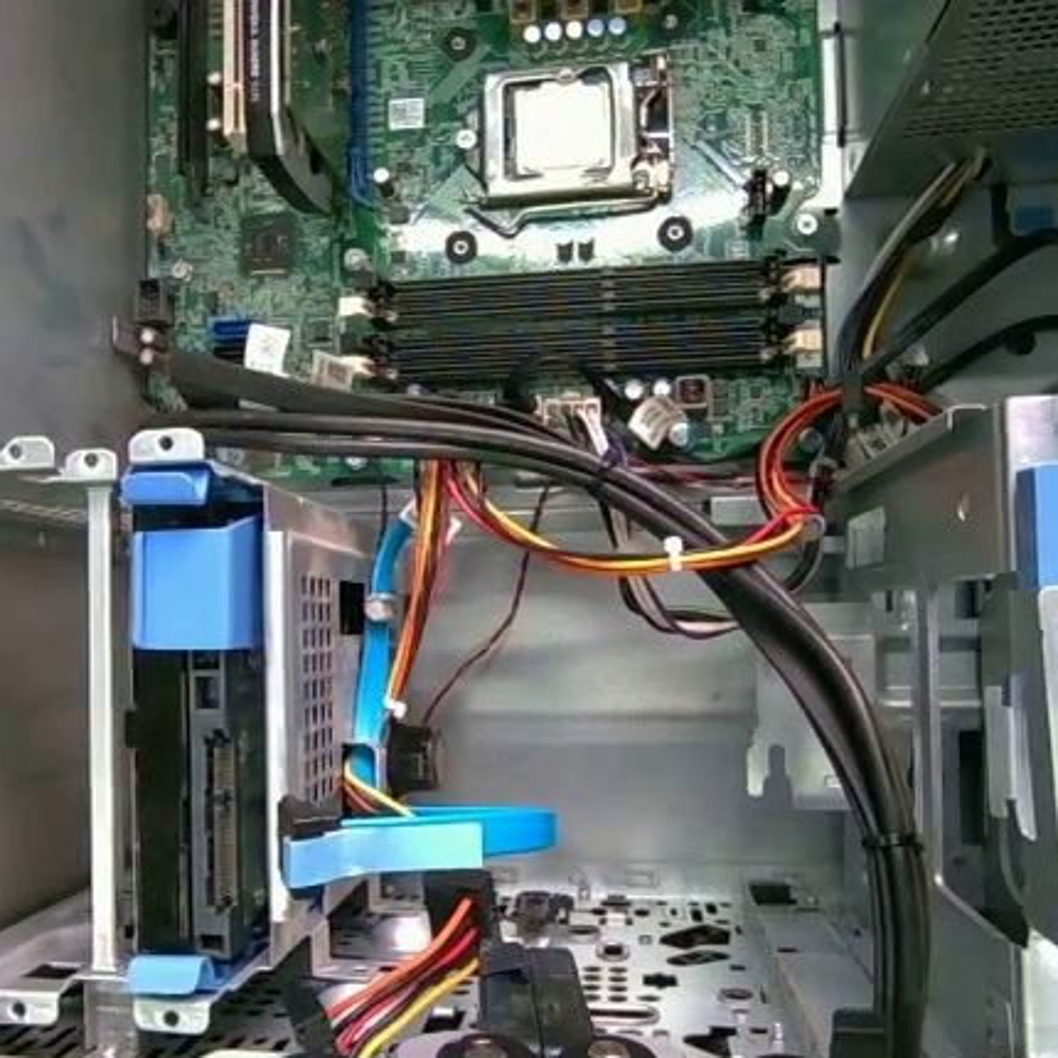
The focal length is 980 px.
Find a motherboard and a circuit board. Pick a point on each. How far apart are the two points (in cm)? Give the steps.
Motherboard: pixel (456, 198), depth: about 34.5 cm
Circuit board: pixel (242, 259), depth: about 35.7 cm
Offset in the image plane: about 8.1 cm
Depth offset = 35.7 - 34.5 = 1.2 cm
Distance = sqrt(offset in the image plane^2 + depth offset^2) = sqrt(8.1^2 + 1.2^2) = 8.2 cm
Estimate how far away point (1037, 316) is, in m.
0.32
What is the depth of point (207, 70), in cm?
35.5
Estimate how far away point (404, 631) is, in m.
0.29
